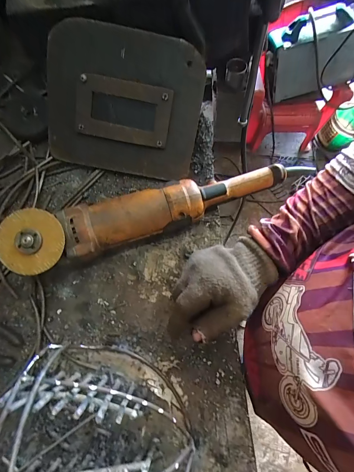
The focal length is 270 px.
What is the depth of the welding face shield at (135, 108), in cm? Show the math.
Opposite edges: (126, 26), (126, 173)
True size ~ 20.9 cm
Size in the image = 173 - 26 = 147 px
Distance from the camera = focal length * true size / size in the image = 270 * 20.9 / 147 = 38.4 cm
